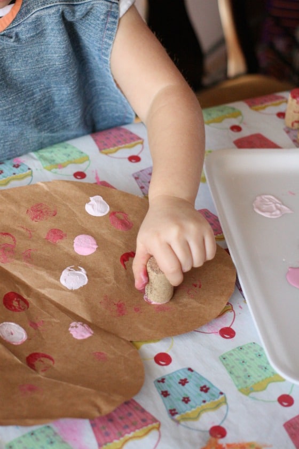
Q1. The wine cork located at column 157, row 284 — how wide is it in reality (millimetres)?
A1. Just about 21 millimetres.

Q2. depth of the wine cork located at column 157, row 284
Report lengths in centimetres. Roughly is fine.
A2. Roughly 66 centimetres from the viewpoint.

